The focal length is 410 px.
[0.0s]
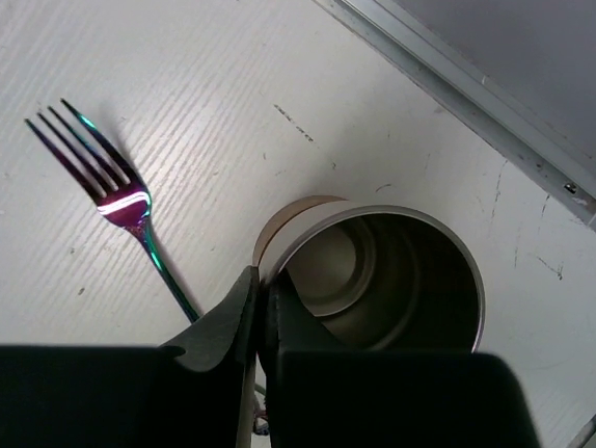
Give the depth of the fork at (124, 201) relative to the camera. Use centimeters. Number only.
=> 20.3
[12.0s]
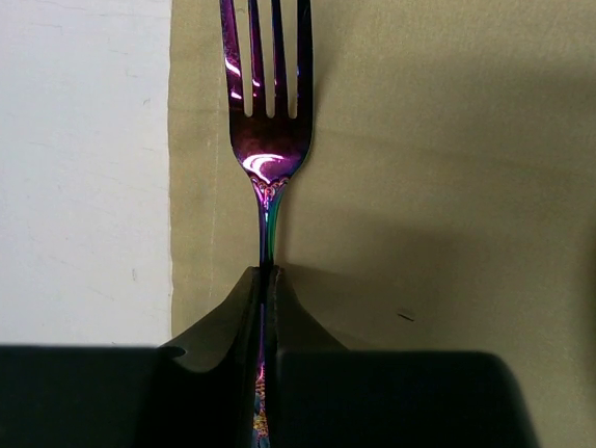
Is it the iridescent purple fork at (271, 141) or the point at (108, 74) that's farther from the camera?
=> point at (108, 74)
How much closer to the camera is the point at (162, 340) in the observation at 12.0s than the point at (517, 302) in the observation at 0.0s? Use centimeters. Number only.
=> 4.0
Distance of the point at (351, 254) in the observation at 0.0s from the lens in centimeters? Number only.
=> 20.2
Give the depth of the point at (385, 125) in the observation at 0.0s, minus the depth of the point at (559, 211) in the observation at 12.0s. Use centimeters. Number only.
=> 10.7
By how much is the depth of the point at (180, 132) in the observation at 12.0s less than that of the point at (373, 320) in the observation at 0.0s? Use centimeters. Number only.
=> 2.8
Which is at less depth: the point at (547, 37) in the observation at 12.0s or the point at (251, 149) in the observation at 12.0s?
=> point at (547, 37) in the observation at 12.0s
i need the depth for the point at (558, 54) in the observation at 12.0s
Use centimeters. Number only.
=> 10.0
